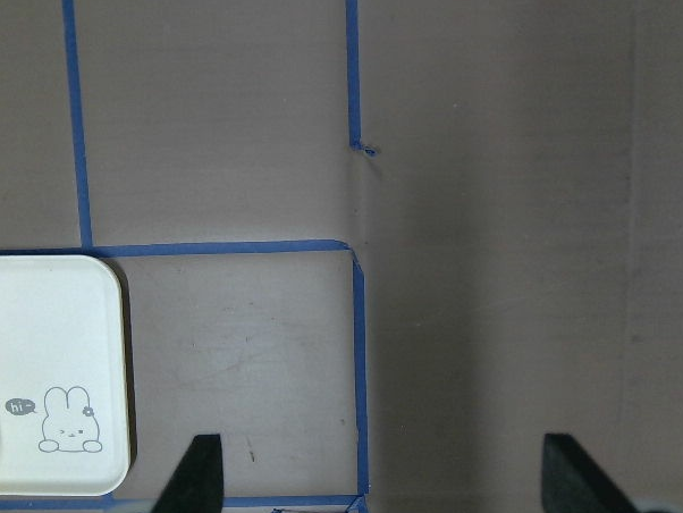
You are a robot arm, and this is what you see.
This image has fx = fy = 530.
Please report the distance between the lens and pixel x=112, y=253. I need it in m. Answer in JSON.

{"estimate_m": 0.471}

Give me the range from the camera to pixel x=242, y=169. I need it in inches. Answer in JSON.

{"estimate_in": 18.1}

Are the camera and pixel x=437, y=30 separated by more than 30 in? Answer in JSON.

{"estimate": false}

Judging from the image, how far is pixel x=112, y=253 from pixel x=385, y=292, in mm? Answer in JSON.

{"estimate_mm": 245}

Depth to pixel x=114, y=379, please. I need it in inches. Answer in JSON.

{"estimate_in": 19.0}

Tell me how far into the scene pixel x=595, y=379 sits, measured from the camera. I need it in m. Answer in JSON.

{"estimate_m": 0.474}

